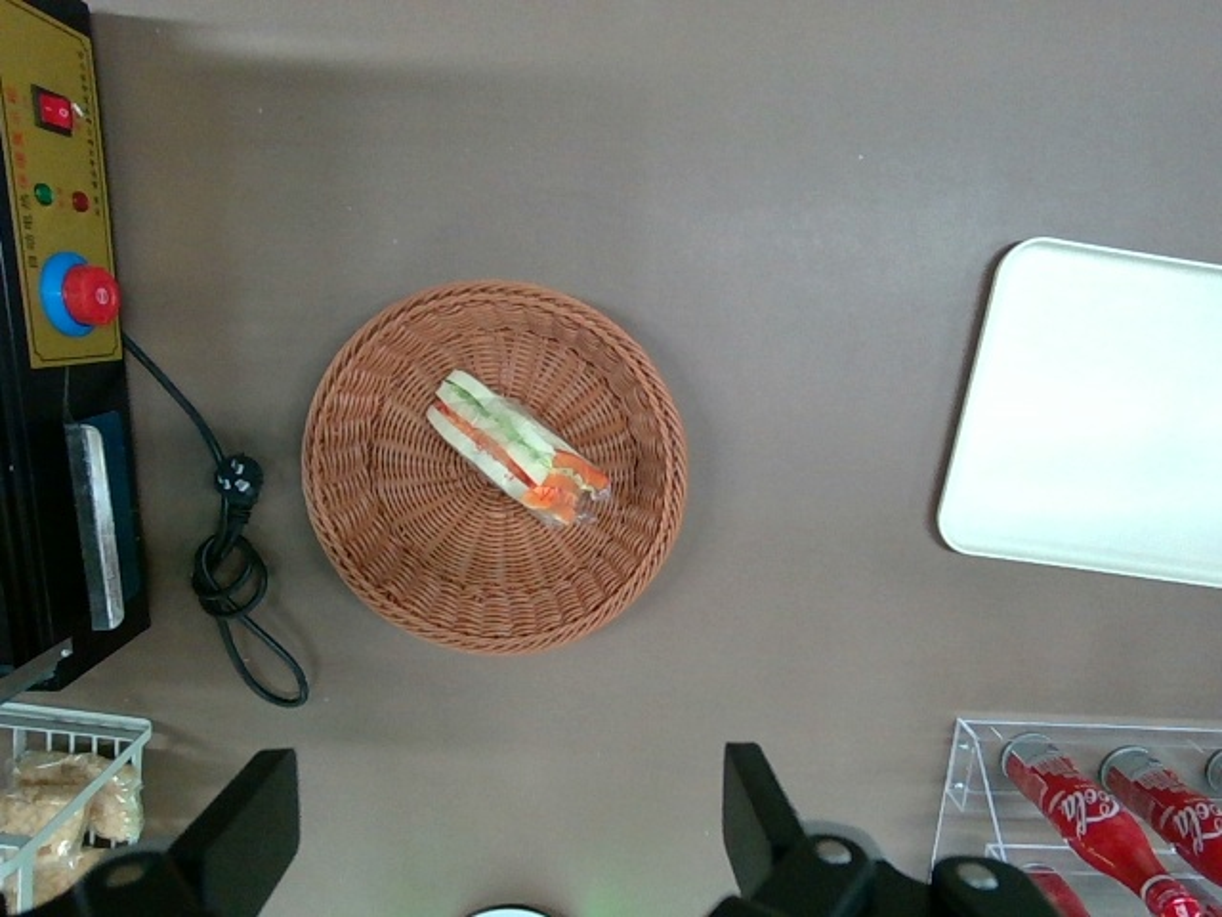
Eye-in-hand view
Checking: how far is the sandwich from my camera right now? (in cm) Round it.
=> Estimated at 52 centimeters.
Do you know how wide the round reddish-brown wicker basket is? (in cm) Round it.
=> Looks like 30 centimeters.
